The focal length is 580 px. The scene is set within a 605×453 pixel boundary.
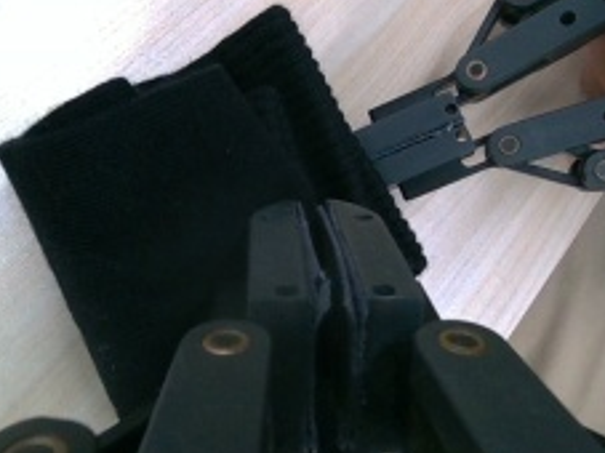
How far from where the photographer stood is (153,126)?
11.8 centimetres

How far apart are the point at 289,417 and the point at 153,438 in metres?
0.027

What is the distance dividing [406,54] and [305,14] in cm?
4.0

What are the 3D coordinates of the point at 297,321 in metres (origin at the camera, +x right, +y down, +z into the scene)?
(-0.001, 0.013, 0.078)

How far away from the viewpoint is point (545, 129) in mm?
133

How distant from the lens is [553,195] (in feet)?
0.735

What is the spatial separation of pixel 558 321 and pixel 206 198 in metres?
0.260

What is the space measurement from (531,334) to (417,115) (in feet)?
0.679

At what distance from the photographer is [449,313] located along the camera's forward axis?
0.654 ft

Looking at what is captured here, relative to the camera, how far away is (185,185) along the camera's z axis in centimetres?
11.7

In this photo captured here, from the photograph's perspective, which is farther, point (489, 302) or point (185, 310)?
point (489, 302)

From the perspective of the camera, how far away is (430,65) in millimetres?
202

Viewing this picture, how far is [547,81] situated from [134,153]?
0.169m

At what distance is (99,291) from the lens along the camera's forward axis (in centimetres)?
12.0

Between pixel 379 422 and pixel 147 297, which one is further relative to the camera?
pixel 147 297

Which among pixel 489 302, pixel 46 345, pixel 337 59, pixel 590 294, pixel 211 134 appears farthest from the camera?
pixel 590 294

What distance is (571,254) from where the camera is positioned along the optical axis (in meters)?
0.326

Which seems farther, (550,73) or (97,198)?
(550,73)

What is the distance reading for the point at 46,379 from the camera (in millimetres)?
140

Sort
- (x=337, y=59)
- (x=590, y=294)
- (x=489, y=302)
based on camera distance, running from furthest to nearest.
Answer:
(x=590, y=294)
(x=489, y=302)
(x=337, y=59)

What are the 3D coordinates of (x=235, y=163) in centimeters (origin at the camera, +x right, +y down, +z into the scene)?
(-1.4, -1.3, 11.8)

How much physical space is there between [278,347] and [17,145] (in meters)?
0.091

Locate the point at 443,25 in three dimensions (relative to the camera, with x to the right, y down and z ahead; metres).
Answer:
(0.049, -0.071, 0.206)
